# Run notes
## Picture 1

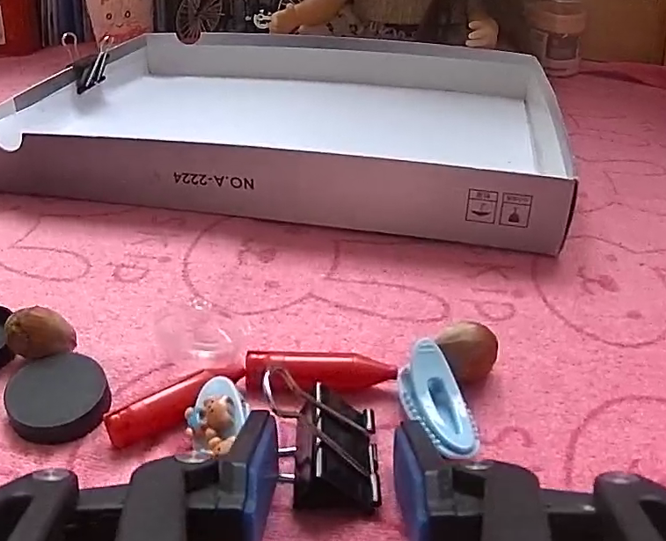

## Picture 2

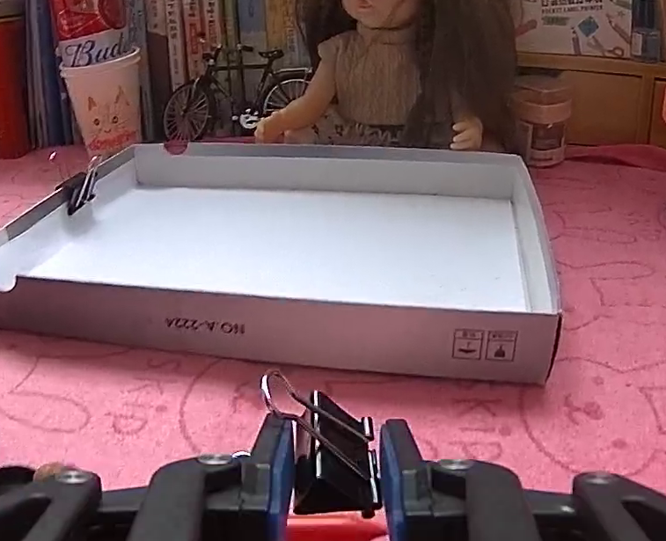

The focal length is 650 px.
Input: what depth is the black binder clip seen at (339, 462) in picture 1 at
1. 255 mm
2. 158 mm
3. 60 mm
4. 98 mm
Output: 2
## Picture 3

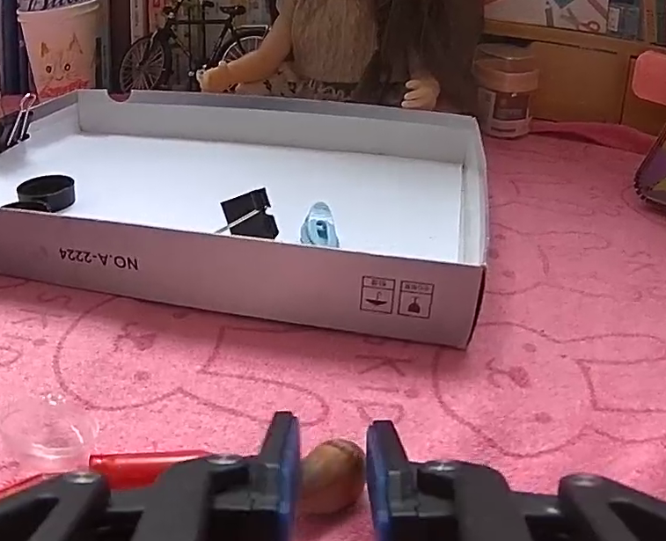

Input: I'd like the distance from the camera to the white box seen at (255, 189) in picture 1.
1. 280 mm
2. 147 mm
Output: 1
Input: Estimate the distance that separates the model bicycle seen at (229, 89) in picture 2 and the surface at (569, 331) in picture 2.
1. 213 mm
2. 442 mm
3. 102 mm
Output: 2
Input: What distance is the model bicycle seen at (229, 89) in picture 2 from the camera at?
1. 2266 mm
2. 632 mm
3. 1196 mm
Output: 2
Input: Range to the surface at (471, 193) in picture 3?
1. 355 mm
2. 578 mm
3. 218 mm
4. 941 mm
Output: 1
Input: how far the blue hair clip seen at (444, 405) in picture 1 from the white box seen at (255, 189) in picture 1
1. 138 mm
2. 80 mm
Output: 1
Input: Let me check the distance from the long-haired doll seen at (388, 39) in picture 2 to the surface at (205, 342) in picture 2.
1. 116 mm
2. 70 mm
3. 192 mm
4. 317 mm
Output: 4
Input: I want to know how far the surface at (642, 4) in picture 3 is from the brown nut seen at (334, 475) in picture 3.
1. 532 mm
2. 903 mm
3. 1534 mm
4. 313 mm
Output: 1
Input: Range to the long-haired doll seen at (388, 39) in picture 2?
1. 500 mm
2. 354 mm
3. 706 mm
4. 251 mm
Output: 1
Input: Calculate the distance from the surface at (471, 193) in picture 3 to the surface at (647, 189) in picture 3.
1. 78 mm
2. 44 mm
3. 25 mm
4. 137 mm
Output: 4
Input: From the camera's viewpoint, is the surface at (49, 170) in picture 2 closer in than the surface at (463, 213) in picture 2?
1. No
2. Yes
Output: 1
